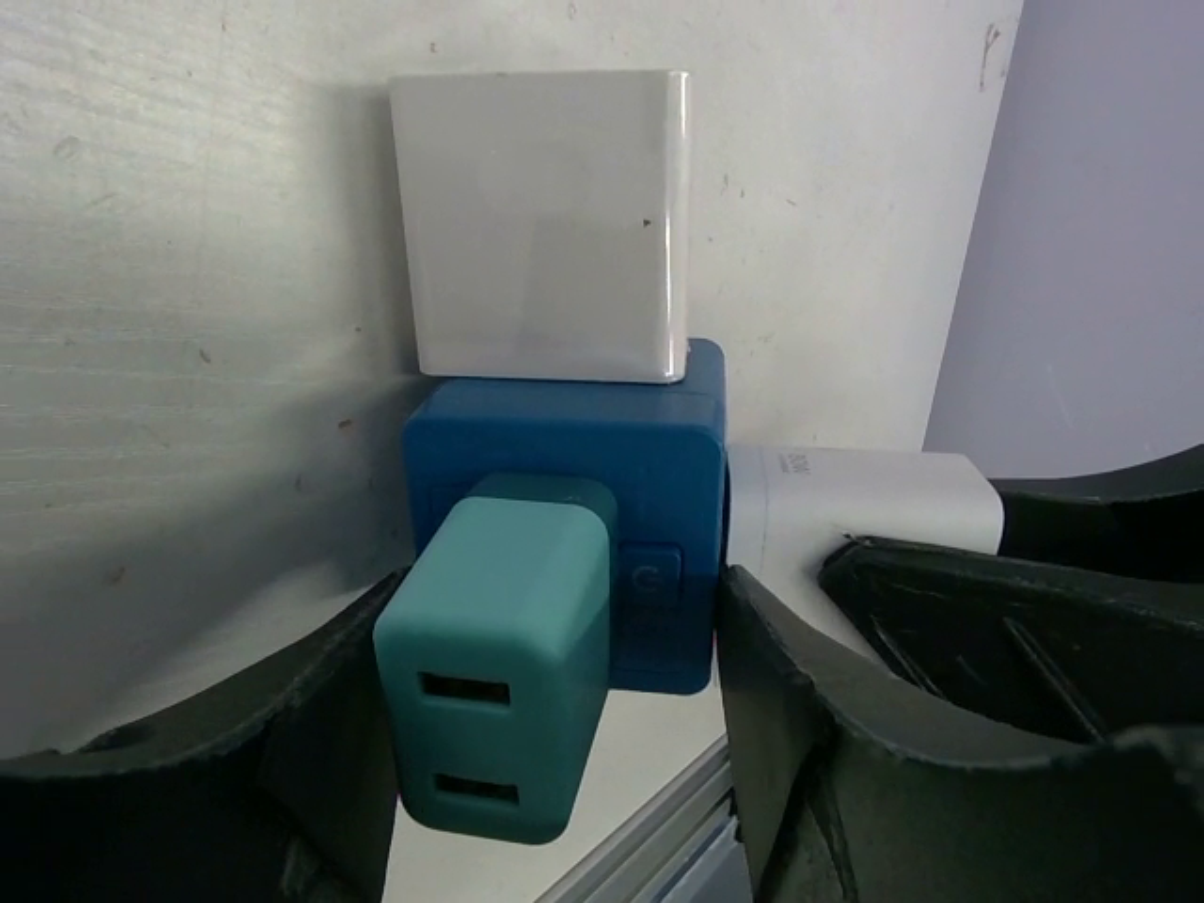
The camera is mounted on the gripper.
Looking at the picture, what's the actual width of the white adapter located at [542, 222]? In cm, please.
5.2 centimetres
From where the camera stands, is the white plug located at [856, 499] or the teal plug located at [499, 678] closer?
the teal plug
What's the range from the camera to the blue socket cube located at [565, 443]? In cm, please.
12.8 centimetres
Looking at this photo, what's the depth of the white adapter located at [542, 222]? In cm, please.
13.3 centimetres
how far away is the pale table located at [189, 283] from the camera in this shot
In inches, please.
4.8 inches
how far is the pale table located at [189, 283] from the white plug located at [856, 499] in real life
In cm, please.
12.9 centimetres
